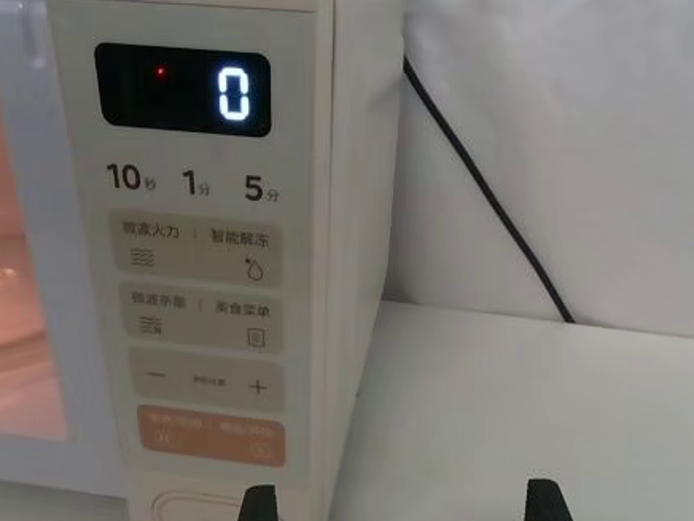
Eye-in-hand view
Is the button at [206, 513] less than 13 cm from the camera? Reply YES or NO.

NO.

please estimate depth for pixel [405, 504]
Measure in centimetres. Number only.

33.3

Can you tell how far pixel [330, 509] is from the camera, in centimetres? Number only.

30.7

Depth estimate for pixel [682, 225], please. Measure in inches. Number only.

18.2

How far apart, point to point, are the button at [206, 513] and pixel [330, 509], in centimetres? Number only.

7.1

